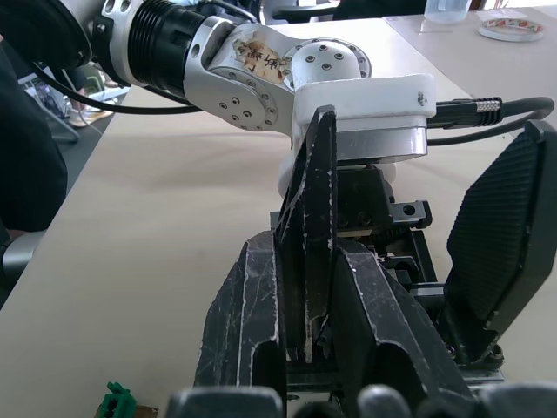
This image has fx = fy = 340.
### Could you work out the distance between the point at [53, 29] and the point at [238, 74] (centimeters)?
11.4cm.

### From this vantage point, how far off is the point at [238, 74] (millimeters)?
207mm.

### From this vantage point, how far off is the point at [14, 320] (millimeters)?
186mm.

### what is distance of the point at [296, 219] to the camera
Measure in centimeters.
8.3cm.

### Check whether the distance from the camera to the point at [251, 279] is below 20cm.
Yes.

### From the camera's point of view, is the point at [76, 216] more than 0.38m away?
No.

